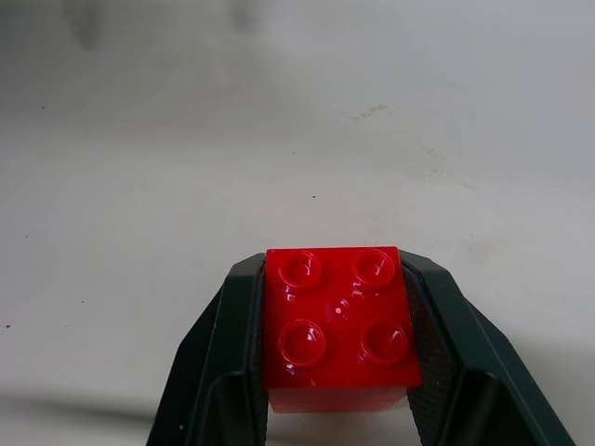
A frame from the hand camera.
Q: camera to the studded red cube seen at (x=337, y=329) distance pls
A: about 7.5 cm
Q: Could you estimate how far point (x=356, y=395) is from the camera?
A: about 7.7 cm
Q: Hey, which is nearer the camera, point (x=395, y=258) or point (x=377, y=123)?
A: point (x=395, y=258)
Q: Find the distance between point (x=421, y=340) and the camera.
A: about 7.0 cm
Q: Which is closer to where the photo was taken from, point (x=308, y=385) or point (x=438, y=163)?
A: point (x=308, y=385)
Q: How far from the camera would you say point (x=387, y=106) is?
A: about 17.1 cm
